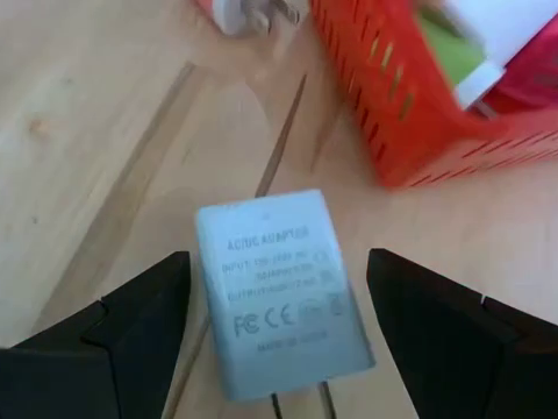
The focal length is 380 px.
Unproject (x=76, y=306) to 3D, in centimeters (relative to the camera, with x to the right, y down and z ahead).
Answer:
(-5.9, 2.8, 10.7)

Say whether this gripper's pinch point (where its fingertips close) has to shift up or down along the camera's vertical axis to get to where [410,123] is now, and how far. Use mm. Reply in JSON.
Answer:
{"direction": "up", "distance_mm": 41}

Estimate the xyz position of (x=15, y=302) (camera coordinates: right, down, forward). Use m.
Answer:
(-0.077, 0.027, 0.105)

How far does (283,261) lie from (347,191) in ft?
0.151

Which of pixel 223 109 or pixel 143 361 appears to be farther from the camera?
pixel 223 109

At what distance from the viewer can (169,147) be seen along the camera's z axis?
0.422 feet

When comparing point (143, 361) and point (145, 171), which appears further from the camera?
point (145, 171)

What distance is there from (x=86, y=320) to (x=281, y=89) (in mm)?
107

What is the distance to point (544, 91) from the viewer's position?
0.466 ft

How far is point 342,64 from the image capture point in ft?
0.457

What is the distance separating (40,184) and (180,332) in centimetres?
6.9

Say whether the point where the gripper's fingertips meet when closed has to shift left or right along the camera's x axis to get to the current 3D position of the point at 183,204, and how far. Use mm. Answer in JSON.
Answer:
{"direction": "left", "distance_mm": 35}

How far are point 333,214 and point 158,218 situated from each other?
0.186 ft

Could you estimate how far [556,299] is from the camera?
126 millimetres

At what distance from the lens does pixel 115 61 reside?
0.137 m

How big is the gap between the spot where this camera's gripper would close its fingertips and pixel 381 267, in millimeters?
26

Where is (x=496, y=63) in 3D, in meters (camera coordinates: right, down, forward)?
(0.068, -0.046, 0.122)

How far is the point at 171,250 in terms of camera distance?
0.117 metres

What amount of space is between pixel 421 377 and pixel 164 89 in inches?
4.72

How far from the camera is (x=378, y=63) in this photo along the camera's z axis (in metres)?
0.113

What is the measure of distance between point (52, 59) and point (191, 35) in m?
0.052

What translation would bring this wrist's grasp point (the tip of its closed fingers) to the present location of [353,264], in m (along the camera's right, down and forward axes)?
(0.020, -0.001, 0.012)

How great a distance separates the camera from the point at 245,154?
0.131 m

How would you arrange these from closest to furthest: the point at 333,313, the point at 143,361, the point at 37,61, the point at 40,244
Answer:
1. the point at 143,361
2. the point at 333,313
3. the point at 40,244
4. the point at 37,61

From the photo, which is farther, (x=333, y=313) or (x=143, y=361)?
(x=333, y=313)

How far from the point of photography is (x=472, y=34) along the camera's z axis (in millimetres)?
117

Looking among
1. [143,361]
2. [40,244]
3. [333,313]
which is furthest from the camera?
[40,244]
